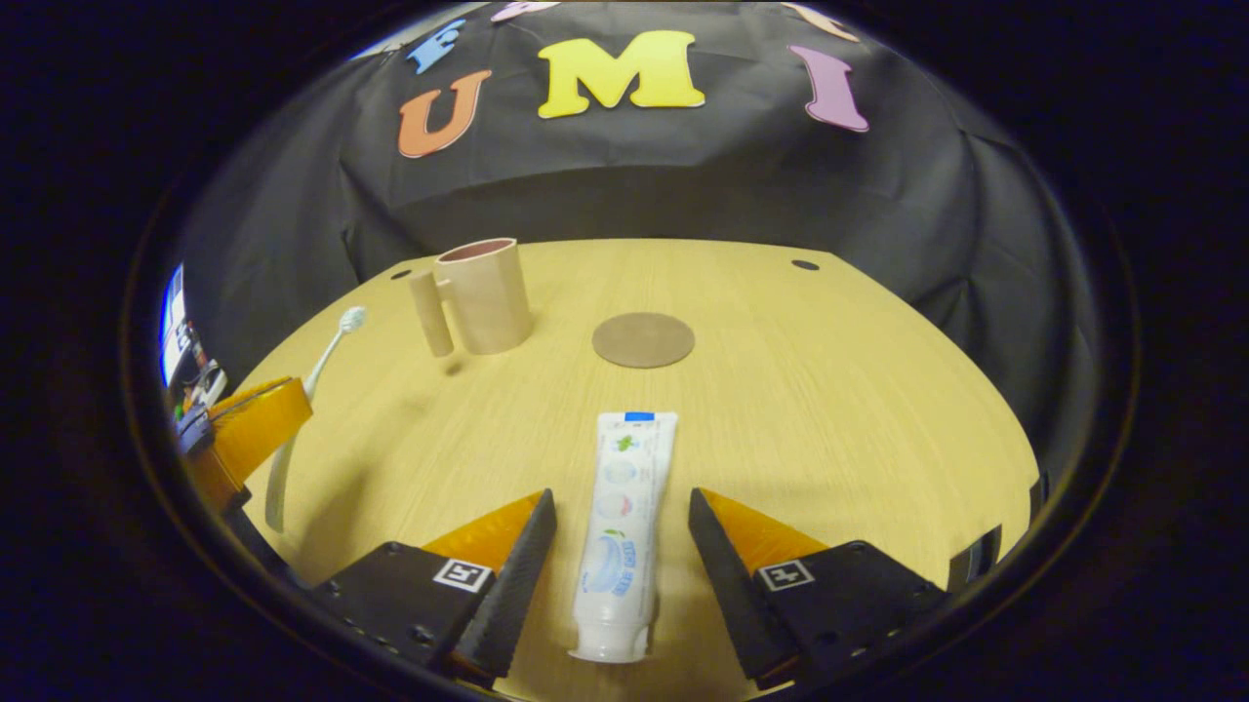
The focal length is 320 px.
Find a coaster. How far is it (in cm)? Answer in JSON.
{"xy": [643, 339], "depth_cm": 28.5}
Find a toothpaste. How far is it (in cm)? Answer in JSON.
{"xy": [619, 531], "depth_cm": 12.6}
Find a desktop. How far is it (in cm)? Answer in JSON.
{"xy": [829, 390], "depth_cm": 21.7}
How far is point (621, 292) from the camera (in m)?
0.38
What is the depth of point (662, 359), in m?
0.26
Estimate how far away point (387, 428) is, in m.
0.19
